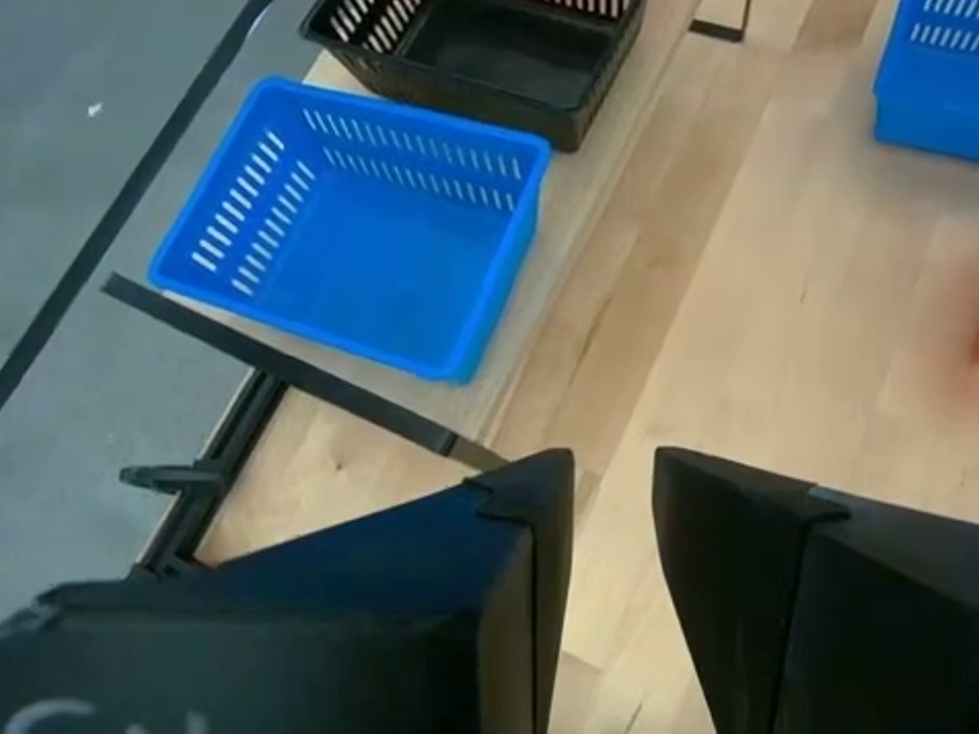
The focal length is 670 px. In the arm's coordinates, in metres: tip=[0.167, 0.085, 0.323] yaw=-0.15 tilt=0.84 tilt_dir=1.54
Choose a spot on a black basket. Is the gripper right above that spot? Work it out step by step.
Black basket: at (502, 58)
Spot straight below the gripper: (645, 652)
Offset right in the picture ≈ -0.060 m
Offset up in the picture ≈ 0.310 m
Picture right, in the arm's axes = (cos(yaw), sin(yaw)) = (cos(-0.15), sin(-0.15)) = (0.989, -0.149)
Picture up, in the arm's axes = (-sin(yaw), cos(yaw)) = (0.149, 0.989)
Move = offset right × picture right + offset up × picture up = -0.060 × (0.989, -0.149) + 0.310 × (0.149, 0.989) = (-0.013, 0.316) m
New position = tip + move = (0.167, 0.085) + (-0.013, 0.316) = (0.154, 0.401) m
Distance to move = √((-0.013)² + 0.316²) = 0.316 m
Lined up (within 0.02 m)? 0.316 ≥ 0.02, so no
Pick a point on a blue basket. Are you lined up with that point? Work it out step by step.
Blue basket: at (352, 233)
Spot straight below the gripper: (645, 652)
Offset right in the picture ≈ -0.131 m
Offset up in the picture ≈ 0.182 m
Picture right, in the arm's axes = (cos(yaw), sin(yaw)) = (cos(-0.15), sin(-0.15)) = (0.989, -0.149)
Picture up, in the arm's axes = (-sin(yaw), cos(yaw)) = (0.149, 0.989)
Move = offset right × picture right + offset up × picture up = -0.131 × (0.989, -0.149) + 0.182 × (0.149, 0.989) = (-0.102, 0.200) m
New position = tip + move = (0.167, 0.085) + (-0.102, 0.200) = (0.065, 0.285) m
Distance to move = √((-0.102)² + 0.200²) = 0.225 m
Lined up (within 0.02 m)? 0.225 ≥ 0.02, so no
